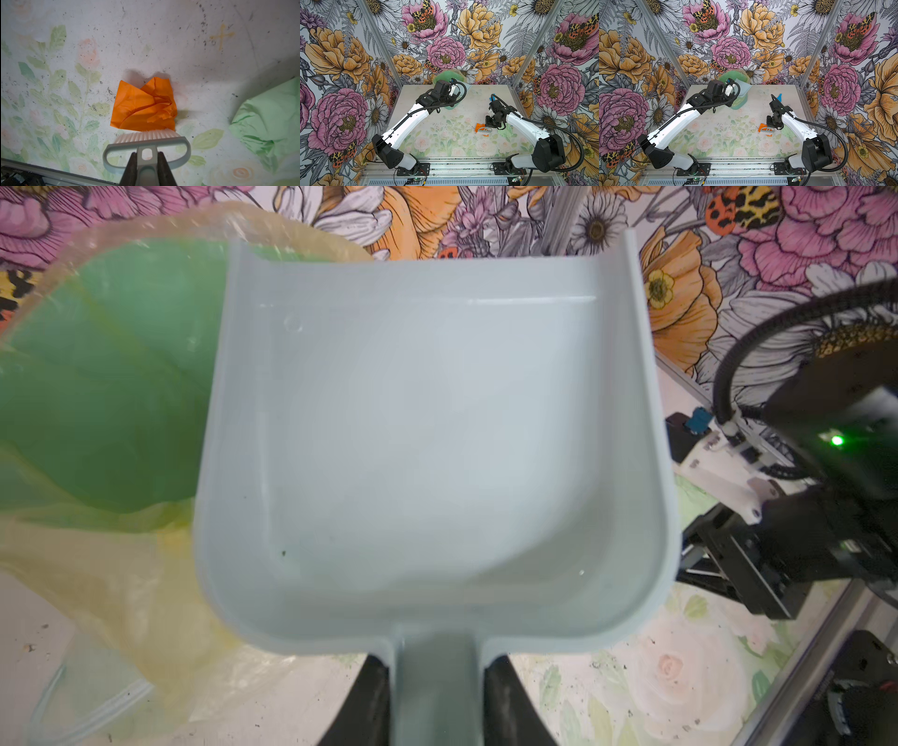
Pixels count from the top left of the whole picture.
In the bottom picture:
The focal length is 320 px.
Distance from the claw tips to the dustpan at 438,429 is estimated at 61 millimetres.
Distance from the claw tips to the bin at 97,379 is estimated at 307 millimetres.
